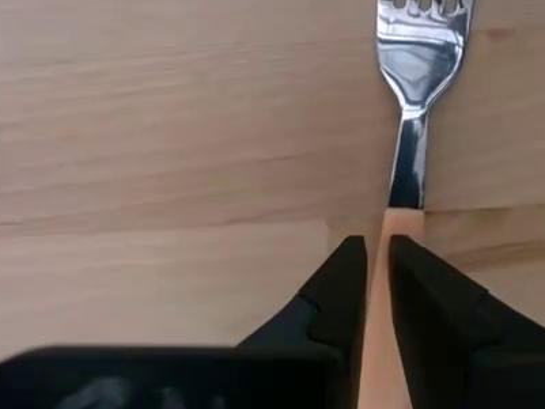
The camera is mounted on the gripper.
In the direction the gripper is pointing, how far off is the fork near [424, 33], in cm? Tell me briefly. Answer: 2.1 centimetres.
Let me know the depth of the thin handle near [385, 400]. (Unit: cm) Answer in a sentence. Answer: I'd estimate 12.4 centimetres.
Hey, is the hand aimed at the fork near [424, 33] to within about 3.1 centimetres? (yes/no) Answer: No
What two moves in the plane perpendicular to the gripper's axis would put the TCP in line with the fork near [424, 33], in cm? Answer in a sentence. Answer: The gripper should go 1.1 centimetres right and 5.1 centimetres up.
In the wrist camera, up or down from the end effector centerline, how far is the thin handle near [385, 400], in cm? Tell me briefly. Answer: 4.6 centimetres down relative to the gripper axis.
